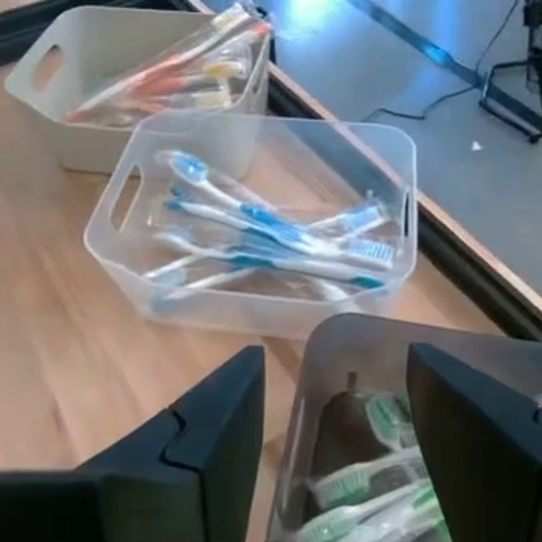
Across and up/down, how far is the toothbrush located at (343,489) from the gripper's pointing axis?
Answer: right by 1.3 centimetres, down by 14.0 centimetres
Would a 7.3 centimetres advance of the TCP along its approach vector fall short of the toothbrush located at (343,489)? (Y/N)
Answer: Y
